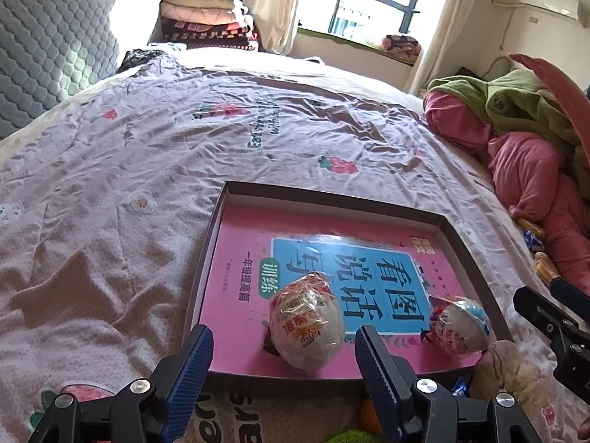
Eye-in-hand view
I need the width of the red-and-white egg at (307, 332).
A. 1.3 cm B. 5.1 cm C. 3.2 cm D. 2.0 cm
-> B.
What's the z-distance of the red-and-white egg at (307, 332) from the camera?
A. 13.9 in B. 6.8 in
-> B.
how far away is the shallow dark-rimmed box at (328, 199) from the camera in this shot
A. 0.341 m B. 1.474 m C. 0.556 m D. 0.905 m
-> A.
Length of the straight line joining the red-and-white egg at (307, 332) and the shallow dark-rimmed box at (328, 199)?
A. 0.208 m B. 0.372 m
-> A.
